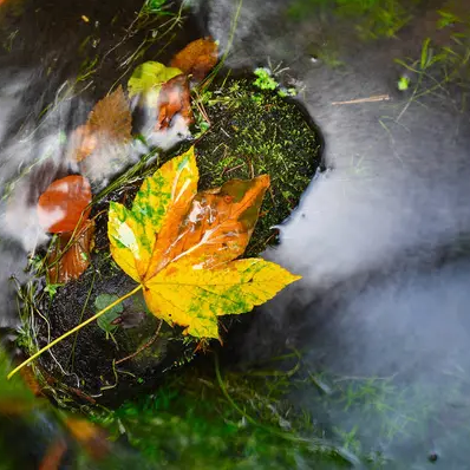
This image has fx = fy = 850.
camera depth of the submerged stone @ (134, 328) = 77 cm.
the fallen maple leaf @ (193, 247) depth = 72 cm.
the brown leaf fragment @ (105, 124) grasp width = 4 cm.
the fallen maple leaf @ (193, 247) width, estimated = 14 cm.
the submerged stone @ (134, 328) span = 35 cm.
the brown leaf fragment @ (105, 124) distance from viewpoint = 82 cm.
